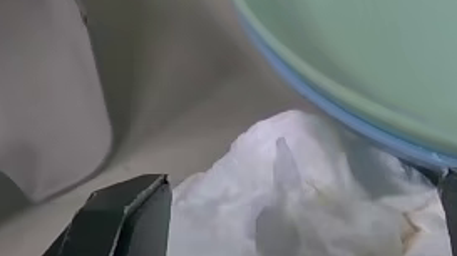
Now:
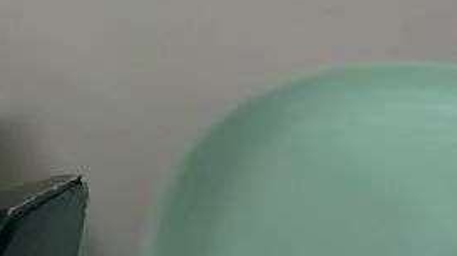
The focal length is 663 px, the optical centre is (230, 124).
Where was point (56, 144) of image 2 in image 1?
out of view
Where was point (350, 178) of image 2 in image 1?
out of view
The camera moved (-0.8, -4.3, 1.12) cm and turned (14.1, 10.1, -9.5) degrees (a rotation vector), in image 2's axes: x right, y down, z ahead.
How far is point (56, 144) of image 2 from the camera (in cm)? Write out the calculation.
Match in image 1: out of view, so can't triangulate
Depth ≈ 24.8 cm
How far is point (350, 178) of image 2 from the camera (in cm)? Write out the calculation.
Match in image 1: out of view, so can't triangulate
Depth ≈ 23.2 cm
